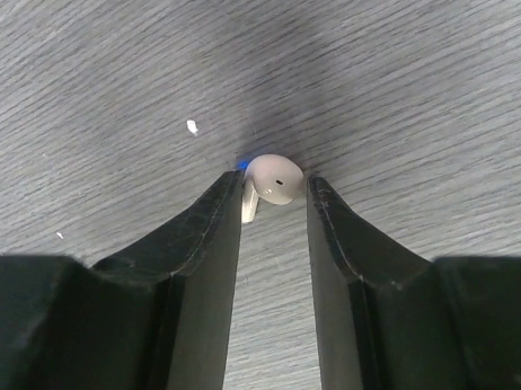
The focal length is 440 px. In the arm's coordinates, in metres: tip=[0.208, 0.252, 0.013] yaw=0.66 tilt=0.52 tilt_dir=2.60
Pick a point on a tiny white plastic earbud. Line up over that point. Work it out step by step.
Tiny white plastic earbud: at (273, 178)
Spot straight below the gripper: (273, 190)
Gap right in the picture ≈ -0.001 m
Gap up in the picture ≈ 0.004 m
Picture right, in the arm's axes = (cos(yaw), sin(yaw)) = (cos(0.66), sin(0.66)) = (0.790, 0.613)
Picture up, in the arm's axes = (-sin(yaw), cos(yaw)) = (-0.613, 0.790)
Move = gap right * picture right + gap up * picture up = -0.001 * (0.790, 0.613) + 0.004 * (-0.613, 0.790) = (-0.003, 0.003) m
New position = tip + move = (0.208, 0.252) + (-0.003, 0.003) = (0.205, 0.255) m
Length of the move = sqrt((-0.003)^2 + 0.003^2) = 0.004 m
Lined up to begin with (within 0.02 m)? 0.004 < 0.02, so yes
